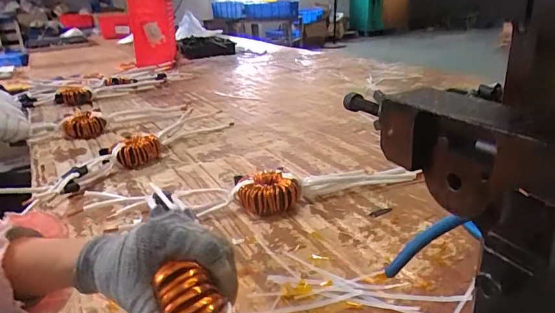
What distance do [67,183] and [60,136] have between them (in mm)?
321

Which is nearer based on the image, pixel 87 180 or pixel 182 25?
pixel 87 180

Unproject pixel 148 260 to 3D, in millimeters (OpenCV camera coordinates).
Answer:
(-91, 74, 284)

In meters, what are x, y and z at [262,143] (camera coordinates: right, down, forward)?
(-0.030, -0.026, 0.818)

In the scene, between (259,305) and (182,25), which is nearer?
(259,305)

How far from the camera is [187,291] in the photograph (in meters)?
0.267

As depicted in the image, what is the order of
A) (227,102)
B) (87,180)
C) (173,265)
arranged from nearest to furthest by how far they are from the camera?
(173,265), (87,180), (227,102)

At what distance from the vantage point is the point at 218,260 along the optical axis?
0.931 feet

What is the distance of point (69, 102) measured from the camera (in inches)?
45.18

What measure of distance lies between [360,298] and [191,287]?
0.210 metres

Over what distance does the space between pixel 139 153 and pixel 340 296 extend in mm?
484

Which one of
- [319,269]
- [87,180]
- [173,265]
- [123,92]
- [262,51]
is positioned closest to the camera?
[173,265]

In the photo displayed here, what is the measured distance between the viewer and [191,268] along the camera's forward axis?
280 mm

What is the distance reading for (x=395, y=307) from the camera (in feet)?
1.304

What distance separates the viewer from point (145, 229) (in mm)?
286

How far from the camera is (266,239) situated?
51.2 cm

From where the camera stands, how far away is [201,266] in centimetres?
28.1

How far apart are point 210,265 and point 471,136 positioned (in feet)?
0.624

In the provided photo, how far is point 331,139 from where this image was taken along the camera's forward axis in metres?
0.787

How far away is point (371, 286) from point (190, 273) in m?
0.223

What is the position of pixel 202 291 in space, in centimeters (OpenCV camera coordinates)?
(-5.0, 9.0, 26.7)

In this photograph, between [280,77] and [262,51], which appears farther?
[262,51]

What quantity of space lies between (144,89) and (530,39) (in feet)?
4.119
